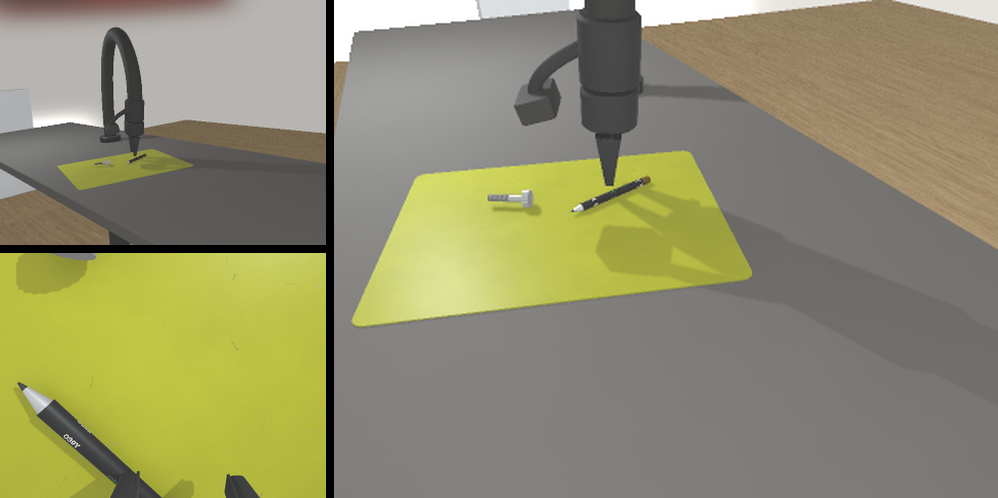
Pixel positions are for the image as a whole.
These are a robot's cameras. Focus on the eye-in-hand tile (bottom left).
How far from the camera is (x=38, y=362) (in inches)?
3.60

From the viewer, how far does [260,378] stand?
0.104 meters

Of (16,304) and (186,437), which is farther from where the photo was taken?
(186,437)

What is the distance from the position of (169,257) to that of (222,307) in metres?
0.029

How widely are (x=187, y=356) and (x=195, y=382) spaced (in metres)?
0.013

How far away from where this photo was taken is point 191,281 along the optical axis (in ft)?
0.300

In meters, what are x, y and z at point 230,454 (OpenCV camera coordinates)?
(0.033, 0.038, 0.111)

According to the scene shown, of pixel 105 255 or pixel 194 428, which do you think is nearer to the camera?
pixel 105 255

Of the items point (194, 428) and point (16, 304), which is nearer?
point (16, 304)

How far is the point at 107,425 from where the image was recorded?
10.1 centimetres

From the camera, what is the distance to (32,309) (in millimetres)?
87

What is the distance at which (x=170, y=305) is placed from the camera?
9.3cm

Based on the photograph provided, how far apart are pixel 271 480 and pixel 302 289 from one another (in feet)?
0.304

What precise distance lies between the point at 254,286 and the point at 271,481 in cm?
9.6

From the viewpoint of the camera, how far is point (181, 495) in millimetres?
113

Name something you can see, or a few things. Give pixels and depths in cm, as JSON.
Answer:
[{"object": "pen", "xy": [81, 438], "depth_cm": 9.2}]

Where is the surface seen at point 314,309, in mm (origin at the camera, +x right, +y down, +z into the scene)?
(66, -29, 100)

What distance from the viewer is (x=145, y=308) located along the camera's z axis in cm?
9.2
